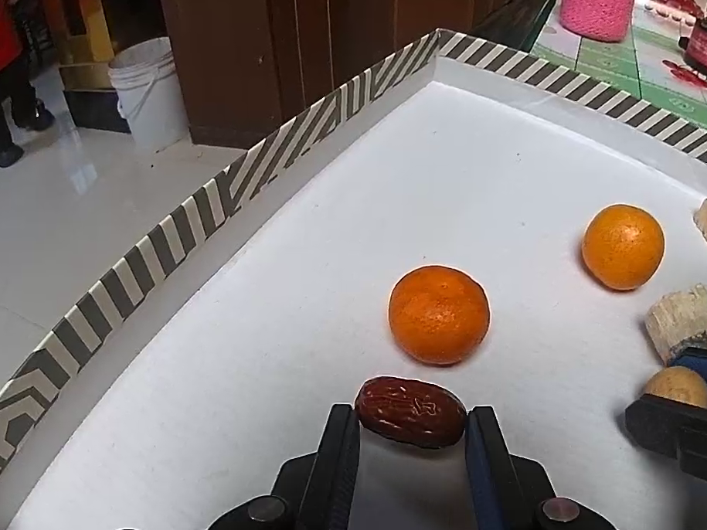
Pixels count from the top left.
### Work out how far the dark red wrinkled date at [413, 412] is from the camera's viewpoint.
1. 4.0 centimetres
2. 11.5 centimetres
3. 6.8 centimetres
2

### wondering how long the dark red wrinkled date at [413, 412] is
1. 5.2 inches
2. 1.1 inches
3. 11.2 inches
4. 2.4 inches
2

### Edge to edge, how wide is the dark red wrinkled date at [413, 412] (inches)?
0.6 inches

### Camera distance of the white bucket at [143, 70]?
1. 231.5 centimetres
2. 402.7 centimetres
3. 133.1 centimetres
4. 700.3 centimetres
3

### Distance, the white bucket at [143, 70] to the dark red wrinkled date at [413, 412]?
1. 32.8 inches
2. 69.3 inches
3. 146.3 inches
2

